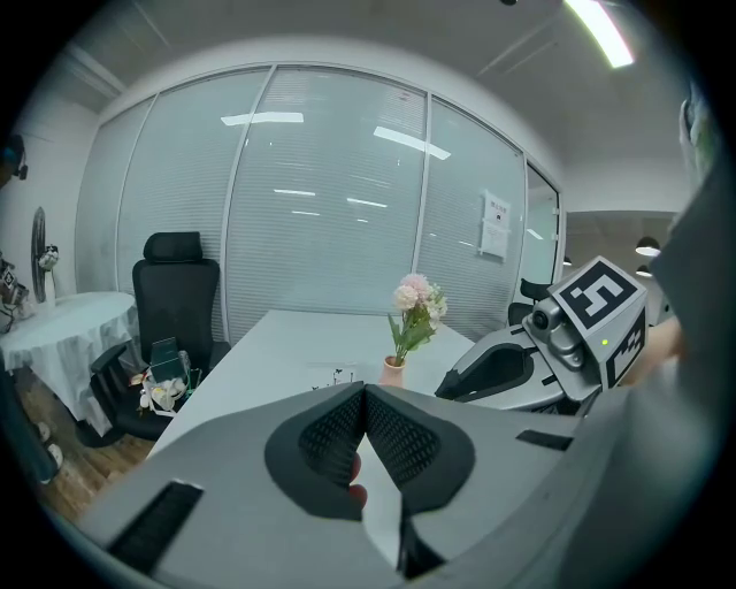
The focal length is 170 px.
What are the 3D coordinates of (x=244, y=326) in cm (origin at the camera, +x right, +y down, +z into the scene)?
(-73.1, 18.9, 89.1)

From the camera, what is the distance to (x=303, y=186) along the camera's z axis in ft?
2.667

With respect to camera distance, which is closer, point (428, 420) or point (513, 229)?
point (428, 420)

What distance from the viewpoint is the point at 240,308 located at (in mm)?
868

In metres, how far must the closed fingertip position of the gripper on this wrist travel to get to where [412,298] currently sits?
0.200

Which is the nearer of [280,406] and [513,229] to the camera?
[280,406]

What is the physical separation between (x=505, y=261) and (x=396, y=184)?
1.107 metres

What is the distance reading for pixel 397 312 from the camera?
1.076 m

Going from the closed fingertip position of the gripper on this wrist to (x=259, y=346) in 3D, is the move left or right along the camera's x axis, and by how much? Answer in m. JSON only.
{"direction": "left", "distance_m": 0.375}

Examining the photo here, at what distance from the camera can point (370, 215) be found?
3.029 feet

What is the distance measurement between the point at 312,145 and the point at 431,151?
0.752 meters

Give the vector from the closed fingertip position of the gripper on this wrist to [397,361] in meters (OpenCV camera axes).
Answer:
(0.051, 0.085, 0.229)

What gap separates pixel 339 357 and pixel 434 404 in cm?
51.3

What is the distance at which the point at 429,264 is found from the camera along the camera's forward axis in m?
1.070

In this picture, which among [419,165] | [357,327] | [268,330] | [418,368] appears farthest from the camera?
[419,165]

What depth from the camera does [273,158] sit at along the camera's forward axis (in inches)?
29.04

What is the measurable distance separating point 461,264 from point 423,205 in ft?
1.599

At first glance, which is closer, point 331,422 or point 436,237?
point 331,422

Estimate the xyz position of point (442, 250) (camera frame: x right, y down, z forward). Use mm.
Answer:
(485, -290, 1071)

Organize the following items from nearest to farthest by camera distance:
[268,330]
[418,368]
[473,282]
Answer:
[418,368] → [268,330] → [473,282]

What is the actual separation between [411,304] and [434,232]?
91.2cm

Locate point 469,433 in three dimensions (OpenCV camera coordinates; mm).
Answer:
(35, 48, 45)

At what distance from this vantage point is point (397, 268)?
1.019 metres

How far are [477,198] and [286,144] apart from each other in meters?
1.303

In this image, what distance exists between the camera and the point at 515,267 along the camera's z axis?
1.278 meters

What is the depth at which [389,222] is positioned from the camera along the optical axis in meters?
0.953

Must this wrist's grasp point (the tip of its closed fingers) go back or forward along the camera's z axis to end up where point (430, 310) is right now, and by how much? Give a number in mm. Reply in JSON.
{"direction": "forward", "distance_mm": 174}
